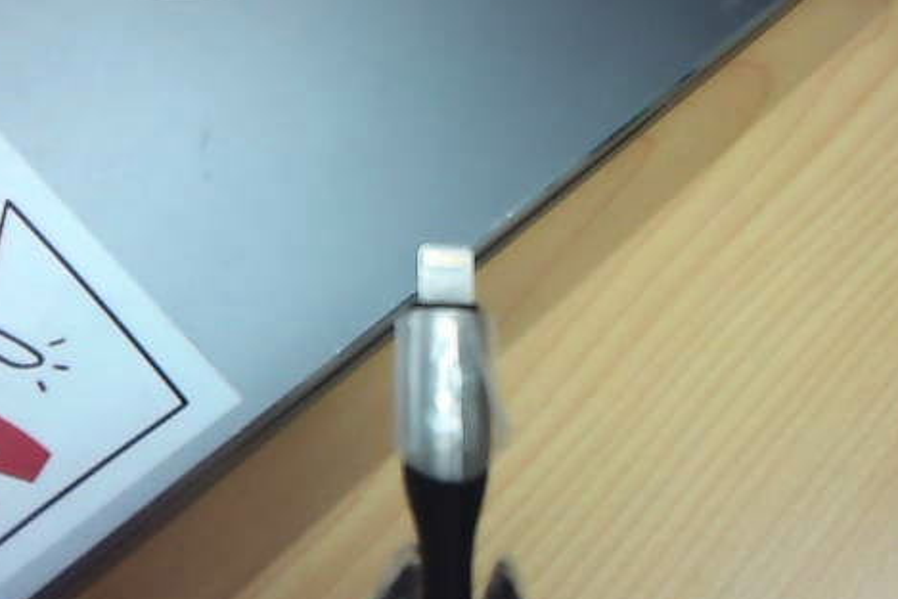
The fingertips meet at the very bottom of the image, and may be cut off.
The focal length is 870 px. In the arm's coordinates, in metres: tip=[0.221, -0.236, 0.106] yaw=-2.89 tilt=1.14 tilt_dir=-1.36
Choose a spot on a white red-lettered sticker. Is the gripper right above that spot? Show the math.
White red-lettered sticker: at (6, 377)
Where the gripper would land: (452, 595)
Offset right in the picture ≈ -0.082 m
Offset up in the picture ≈ 0.047 m
Picture right, in the arm's axes = (cos(yaw), sin(yaw)) = (cos(-2.89), sin(-2.89)) = (-0.969, -0.249)
Picture up, in the arm's axes = (-sin(yaw), cos(yaw)) = (0.249, -0.969)
Move = offset right × picture right + offset up × picture up = -0.082 × (-0.969, -0.249) + 0.047 × (0.249, -0.969) = (0.091, -0.025) m
Goal = tip + move = (0.221, -0.236) + (0.091, -0.025) = (0.312, -0.261) m
Distance to move = √(0.091² + (-0.025)²) = 0.094 m
Lined up (within 0.02 m)? 0.094 ≥ 0.02, so no
